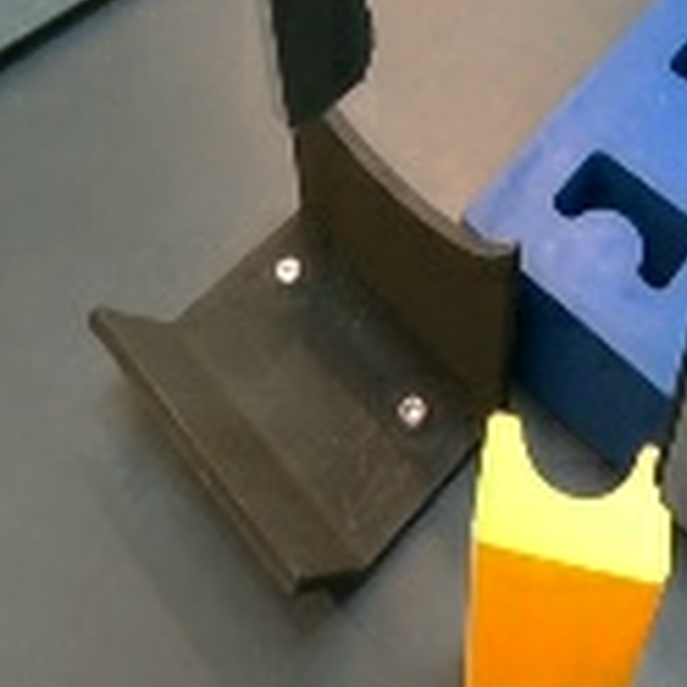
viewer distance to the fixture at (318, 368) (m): 0.349
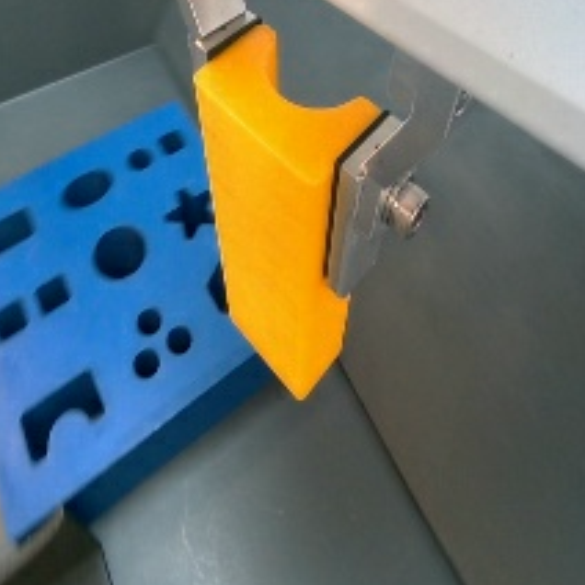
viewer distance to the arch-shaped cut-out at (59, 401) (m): 0.293
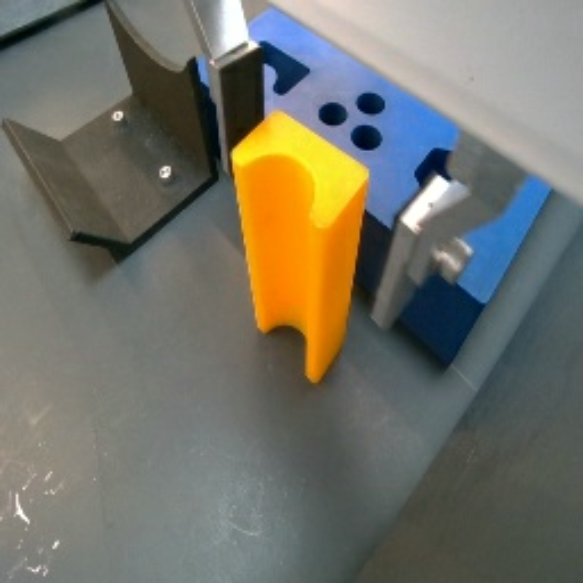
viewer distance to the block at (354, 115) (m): 0.226
